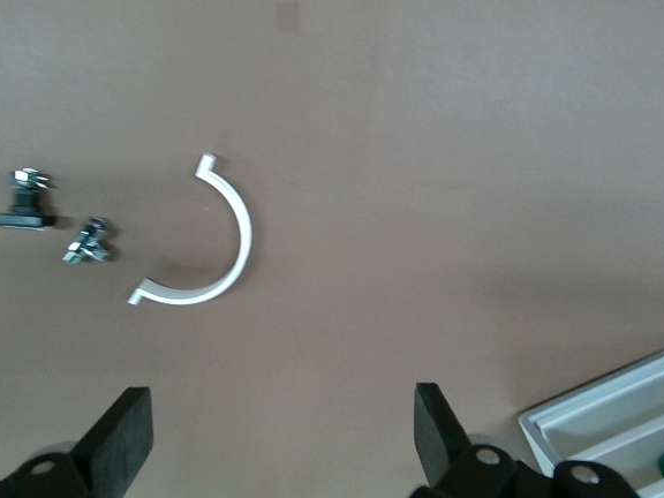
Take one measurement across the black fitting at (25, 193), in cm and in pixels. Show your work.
Physical size ≈ 6.4 cm
Opposite edges: (23, 229), (28, 169)
Apparent size = √((28 − 23)² + (229 − 169)²) = 60 px
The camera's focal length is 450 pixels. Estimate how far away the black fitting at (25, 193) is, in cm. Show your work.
Distance from the camera = focal length × physical size / apparent size = 450 × 6.4 / 60 = 48.0 cm
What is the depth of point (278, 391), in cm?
56.5
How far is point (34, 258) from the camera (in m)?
0.51
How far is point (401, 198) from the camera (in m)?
0.51
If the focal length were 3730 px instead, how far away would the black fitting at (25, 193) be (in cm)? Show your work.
Distance from the camera = focal length × physical size / apparent size = 3730 × 6.4 / 60 = 397.9 cm
